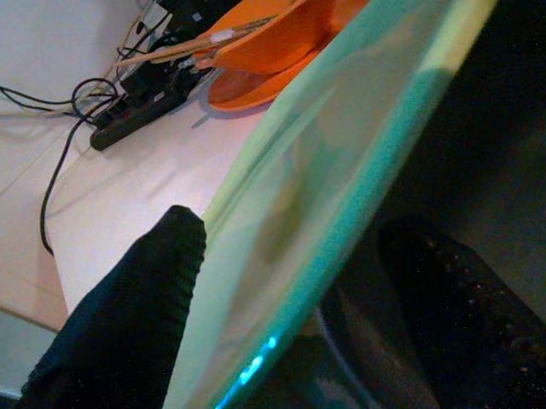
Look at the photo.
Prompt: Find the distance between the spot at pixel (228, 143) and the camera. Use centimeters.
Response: Estimated at 32.2 cm.

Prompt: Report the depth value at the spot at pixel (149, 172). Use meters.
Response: 0.413 m.

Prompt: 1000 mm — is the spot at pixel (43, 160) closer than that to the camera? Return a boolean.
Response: True

